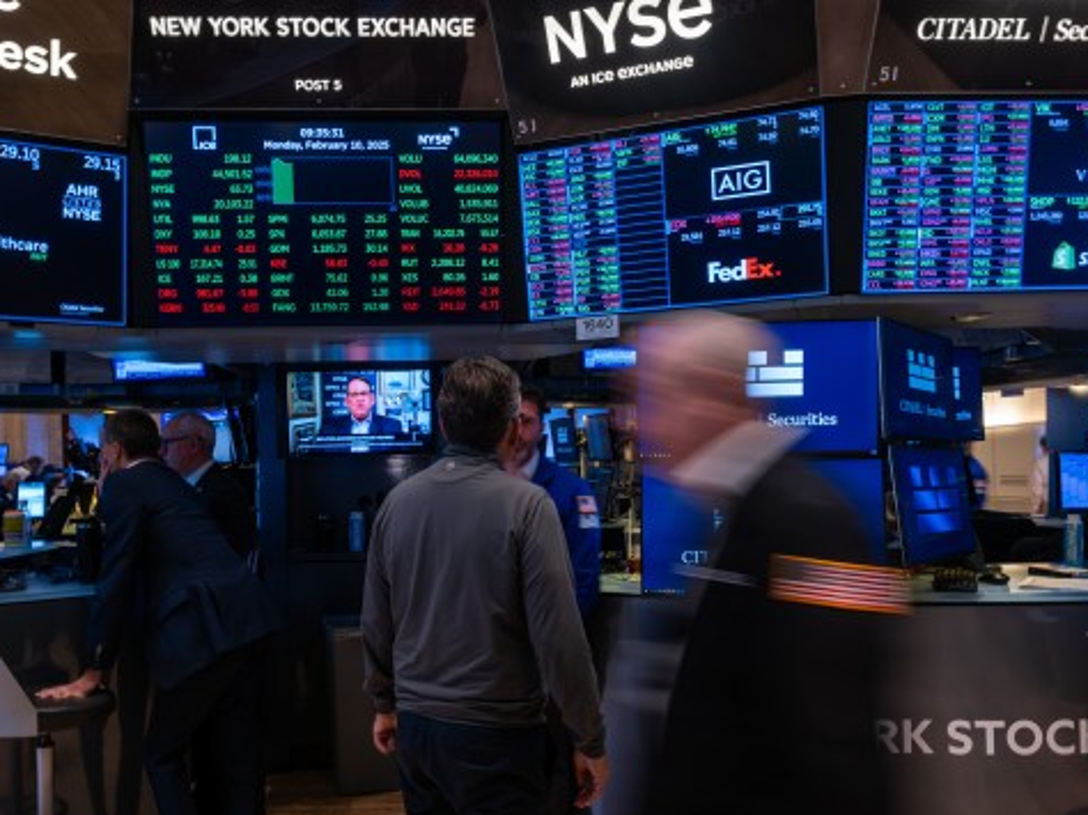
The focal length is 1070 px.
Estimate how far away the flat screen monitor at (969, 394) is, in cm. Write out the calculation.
Opposite edges: (966, 346), (969, 441)
Actual size ≈ 37.6 cm
Apparent size = √((969 - 966)² + (441 - 346)²) = 95 px
Distance = focal length · actual size / apparent size = 1070 · 37.6 / 95 = 423.5 cm
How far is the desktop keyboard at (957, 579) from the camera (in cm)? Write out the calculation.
Opposite edges: (931, 579), (978, 579)
Actual size ≈ 15.4 cm
Apparent size = 978 - 931 = 47 px
Distance = focal length · actual size / apparent size = 1070 · 15.4 / 47 = 350.6 cm
